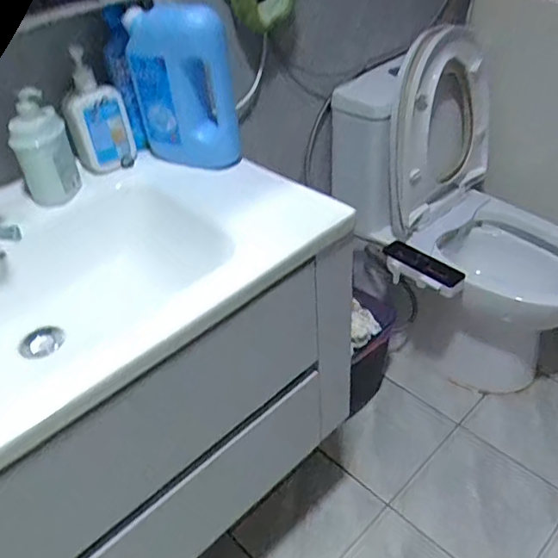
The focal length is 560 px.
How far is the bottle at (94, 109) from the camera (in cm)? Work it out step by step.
Edge pixels: (72, 44), (114, 170)
True span ≈ 20.6 cm
Apparent span = √((114 − 72)² + (170 − 44)²) = 133 px
Depth = focal length × true span / apparent span = 560 × 20.6 / 133 = 86.7 cm
